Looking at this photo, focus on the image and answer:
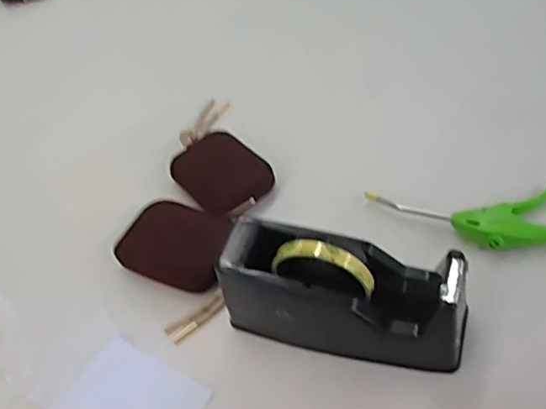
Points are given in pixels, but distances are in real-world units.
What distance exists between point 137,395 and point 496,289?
32.4 cm

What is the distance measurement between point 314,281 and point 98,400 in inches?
8.56

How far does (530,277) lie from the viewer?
0.482 metres

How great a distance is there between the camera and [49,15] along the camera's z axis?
36.47 inches

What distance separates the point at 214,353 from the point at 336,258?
15.9 centimetres

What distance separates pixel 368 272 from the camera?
1.414ft

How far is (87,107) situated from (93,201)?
177 millimetres

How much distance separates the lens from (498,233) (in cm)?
49.8

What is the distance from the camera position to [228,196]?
1.964 ft

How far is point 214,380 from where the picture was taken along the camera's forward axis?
487 mm

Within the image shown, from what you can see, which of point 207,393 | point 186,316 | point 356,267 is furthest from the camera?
point 186,316

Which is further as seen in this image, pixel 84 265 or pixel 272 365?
pixel 84 265

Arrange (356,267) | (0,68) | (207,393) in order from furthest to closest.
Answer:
1. (0,68)
2. (207,393)
3. (356,267)

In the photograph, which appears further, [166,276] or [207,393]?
[166,276]

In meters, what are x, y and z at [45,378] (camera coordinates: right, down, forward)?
(-0.192, 0.149, 0.510)

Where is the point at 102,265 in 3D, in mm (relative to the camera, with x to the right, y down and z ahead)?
(-161, 60, 568)

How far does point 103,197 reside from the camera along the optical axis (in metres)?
0.617

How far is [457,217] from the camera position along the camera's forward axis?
52.3 cm

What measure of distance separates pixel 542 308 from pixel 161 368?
33.8 cm

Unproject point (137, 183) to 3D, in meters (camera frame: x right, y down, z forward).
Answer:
(-0.138, -0.021, 0.617)

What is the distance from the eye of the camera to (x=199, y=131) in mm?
687

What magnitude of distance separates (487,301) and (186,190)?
32.6cm

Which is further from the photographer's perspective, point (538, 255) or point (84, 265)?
point (84, 265)
